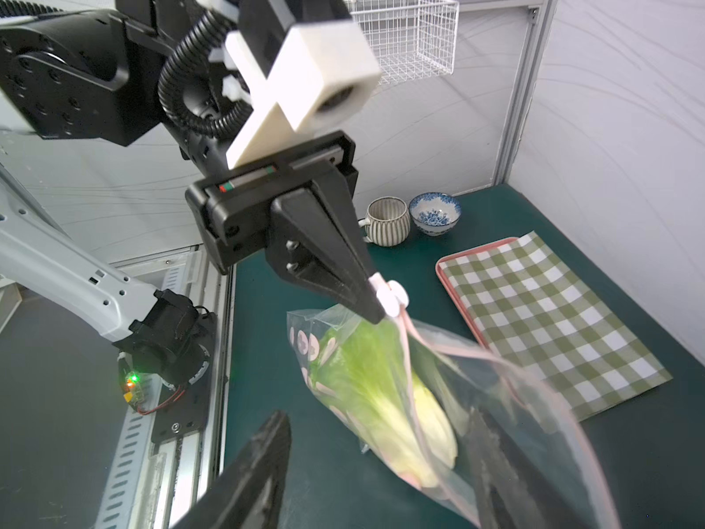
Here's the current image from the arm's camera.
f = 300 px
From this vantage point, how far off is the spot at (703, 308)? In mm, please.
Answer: 426mm
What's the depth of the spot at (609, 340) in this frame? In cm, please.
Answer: 47.4cm
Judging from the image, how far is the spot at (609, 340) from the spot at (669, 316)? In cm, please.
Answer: 11.6cm
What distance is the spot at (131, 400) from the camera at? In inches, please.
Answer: 18.6in
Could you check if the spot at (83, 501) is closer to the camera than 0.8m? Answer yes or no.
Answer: yes
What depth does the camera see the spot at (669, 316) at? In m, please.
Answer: 0.474m
